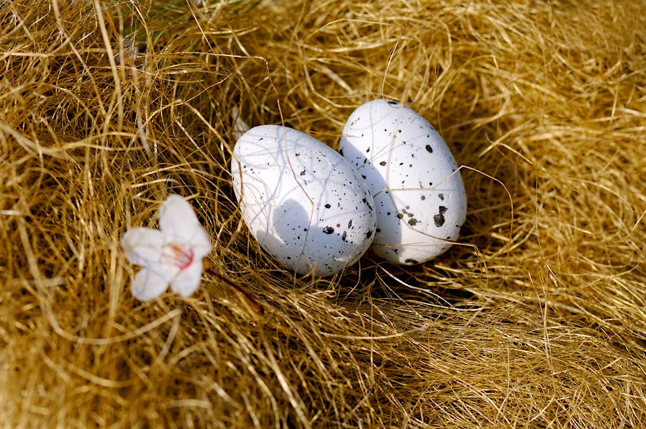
**What's the actual width across the white flower? In centimetres, please.**
2 centimeters

**How long do you think the white egg at (406, 181) is? In centimetres, please.**
4 centimeters

**Jaw opening for the flower petal at (177, 218)? In centimetres, please.**
1 centimeter

**I need the width of the white egg at (406, 181). In centimetres, please.**
2 centimeters

**Give an estimate of the distance between the flower petal at (177, 218) and the white egg at (406, 181). In centimetres, please.**
6 centimeters

**From this vantage point, how far off is the white flower? In centimetres, please.**
15 centimeters

